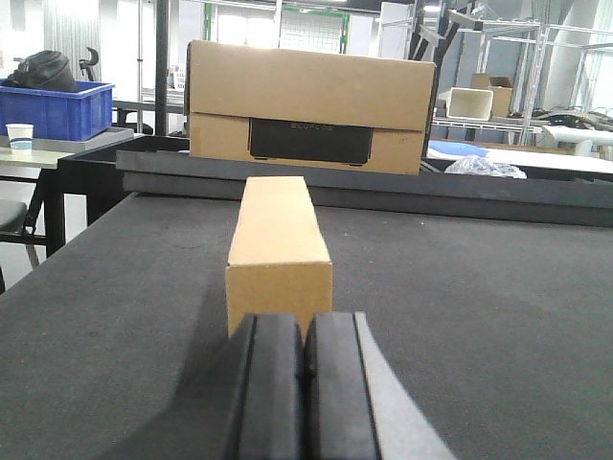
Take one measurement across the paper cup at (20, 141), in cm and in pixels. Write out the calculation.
Real span ≈ 8.7 cm
Endpoints: (20, 124), (20, 152)
Span in the image = 152 - 124 = 28 px
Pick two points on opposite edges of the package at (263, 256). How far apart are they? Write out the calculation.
Real span ≈ 5.4 cm
Endpoints: (228, 256), (329, 256)
Span in the image = 329 - 228 = 101 px
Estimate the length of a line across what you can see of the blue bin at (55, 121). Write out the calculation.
Real span ≈ 15.5 cm
Endpoints: (55, 139), (56, 91)
Span in the image = √((56 - 55)² + (139 - 91)²) = 48 px
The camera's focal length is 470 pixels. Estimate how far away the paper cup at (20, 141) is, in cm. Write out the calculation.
Depth = focal length × real span / span in the image = 470 × 8.7 / 28 = 146.0 cm
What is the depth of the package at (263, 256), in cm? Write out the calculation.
Depth = focal length × real span / span in the image = 470 × 5.4 / 101 = 25.1 cm
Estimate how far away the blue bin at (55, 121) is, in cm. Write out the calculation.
Depth = focal length × real span / span in the image = 470 × 15.5 / 48 = 151.8 cm
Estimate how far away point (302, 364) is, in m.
0.094
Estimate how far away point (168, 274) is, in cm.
58.6
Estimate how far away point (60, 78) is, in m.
1.641
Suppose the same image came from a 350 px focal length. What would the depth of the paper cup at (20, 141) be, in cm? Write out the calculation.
Depth = focal length × real span / span in the image = 350 × 8.7 / 28 = 108.7 cm
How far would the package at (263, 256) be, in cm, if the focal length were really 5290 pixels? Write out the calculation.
Depth = focal length × real span / span in the image = 5290 × 5.4 / 101 = 282.8 cm
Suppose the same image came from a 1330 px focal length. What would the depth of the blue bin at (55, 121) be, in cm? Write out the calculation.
Depth = focal length × real span / span in the image = 1330 × 15.5 / 48 = 429.5 cm
